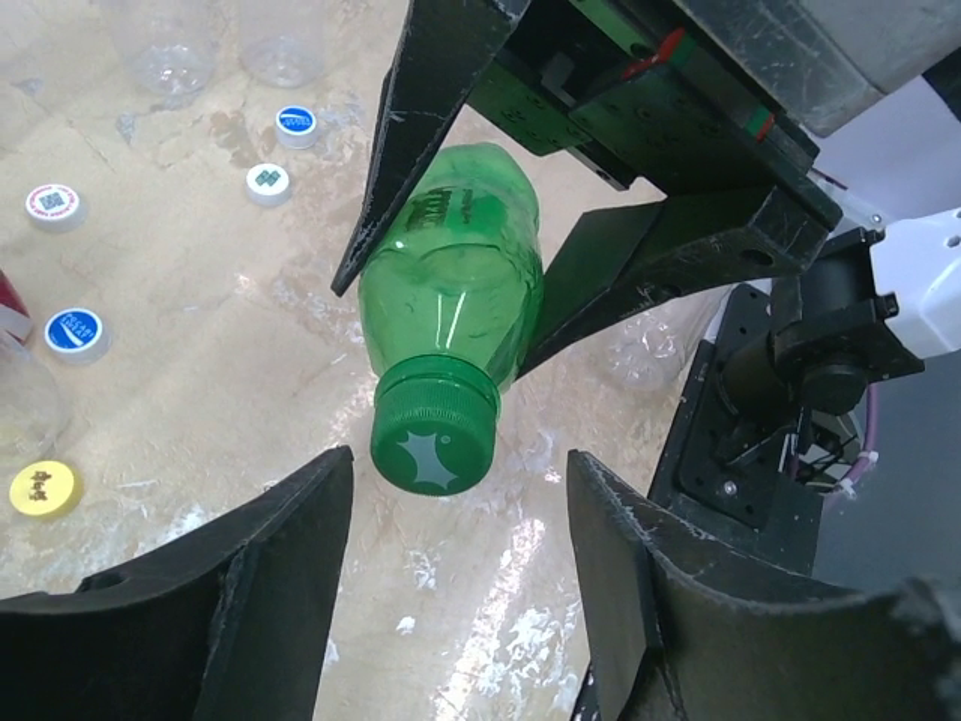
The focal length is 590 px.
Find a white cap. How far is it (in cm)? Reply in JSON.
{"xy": [268, 181], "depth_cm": 41.7}
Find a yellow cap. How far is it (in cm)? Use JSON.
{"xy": [45, 491], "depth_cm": 30.1}
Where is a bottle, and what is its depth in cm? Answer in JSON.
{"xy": [452, 281], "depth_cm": 16.3}
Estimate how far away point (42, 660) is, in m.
0.048
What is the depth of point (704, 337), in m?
0.470
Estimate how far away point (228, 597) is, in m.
0.077
